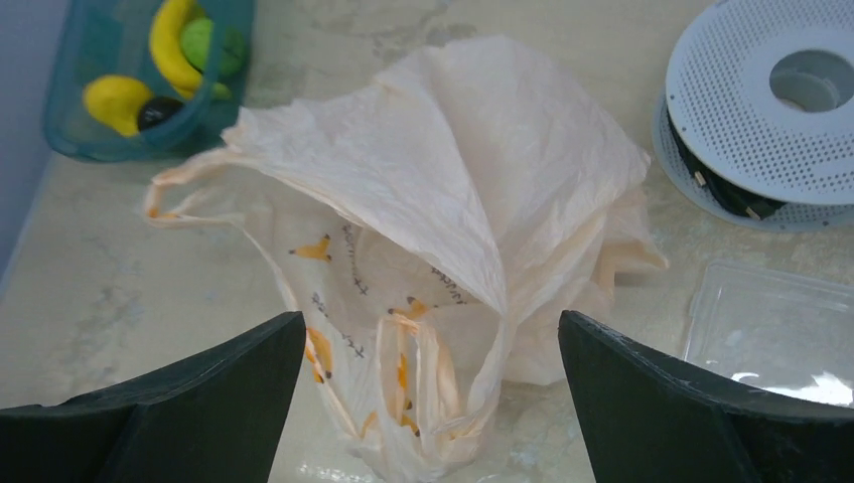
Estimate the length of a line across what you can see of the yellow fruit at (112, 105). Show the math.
Actual size ≈ 6.4 cm
Edges: (105, 124), (125, 76)
Apparent size = √((125 - 105)² + (124 - 76)²) = 52 px
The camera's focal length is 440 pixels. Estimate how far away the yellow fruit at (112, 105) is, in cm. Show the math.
Distance = focal length · actual size / apparent size = 440 · 6.4 / 52 = 54.2 cm
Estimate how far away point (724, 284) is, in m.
0.36
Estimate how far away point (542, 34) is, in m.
0.47
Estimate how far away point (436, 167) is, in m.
0.27
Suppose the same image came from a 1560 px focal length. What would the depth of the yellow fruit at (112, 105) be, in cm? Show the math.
Distance = focal length · actual size / apparent size = 1560 · 6.4 / 52 = 192.0 cm
